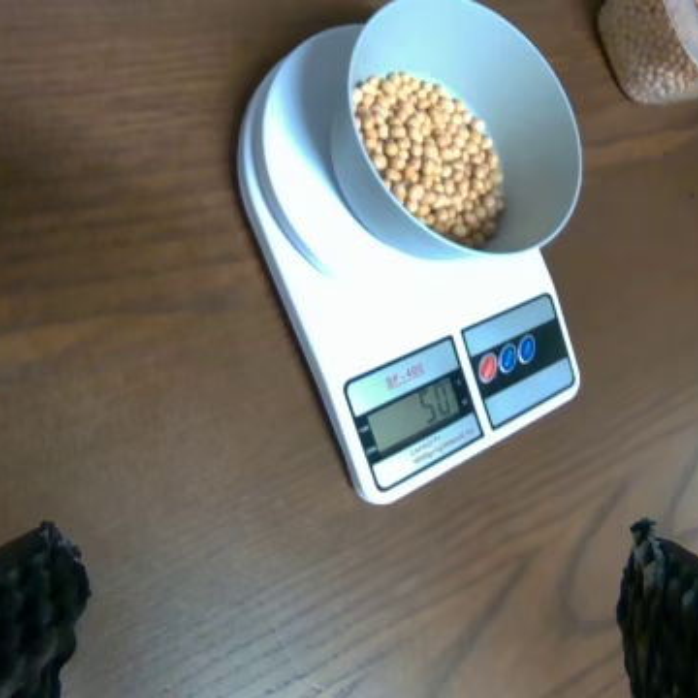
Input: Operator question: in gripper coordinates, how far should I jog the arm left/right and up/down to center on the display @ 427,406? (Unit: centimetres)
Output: Shift 3.5 cm right and 9.1 cm down.
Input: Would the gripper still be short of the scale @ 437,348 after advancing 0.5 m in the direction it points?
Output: no
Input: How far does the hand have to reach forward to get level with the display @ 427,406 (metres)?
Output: Approximately 0.197 m.
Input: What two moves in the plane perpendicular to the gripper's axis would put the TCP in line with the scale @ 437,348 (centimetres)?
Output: Go 4.0 cm right and 6.7 cm down.
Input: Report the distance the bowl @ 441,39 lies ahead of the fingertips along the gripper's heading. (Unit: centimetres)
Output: About 26.0 cm.
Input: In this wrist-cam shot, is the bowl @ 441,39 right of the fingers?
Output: yes
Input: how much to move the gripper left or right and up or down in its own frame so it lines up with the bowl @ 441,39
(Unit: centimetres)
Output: It's 3.9 cm right and 7.3 cm up.
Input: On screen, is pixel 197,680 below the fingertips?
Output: Yes.
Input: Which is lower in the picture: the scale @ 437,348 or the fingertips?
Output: The fingertips are lower in the picture.
